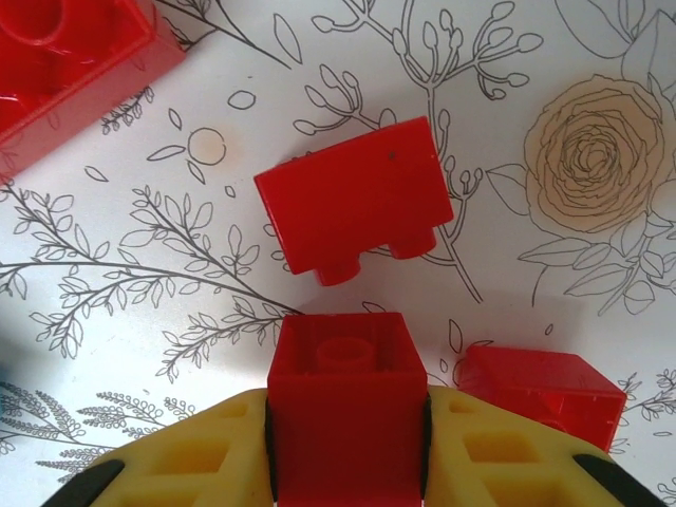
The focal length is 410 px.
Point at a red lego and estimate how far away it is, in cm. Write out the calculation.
Pixel: (372, 190)
Endpoints: (277, 235), (443, 177)
Span in the image = √((443 - 277)² + (235 - 177)²) = 176 px
Physical span ≈ 3.1 cm
Distance from the camera = focal length · physical span / span in the image = 410 · 3.1 / 176 = 7.2 cm
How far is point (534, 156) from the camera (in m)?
0.10
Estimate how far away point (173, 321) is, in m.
0.11
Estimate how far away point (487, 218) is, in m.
0.11
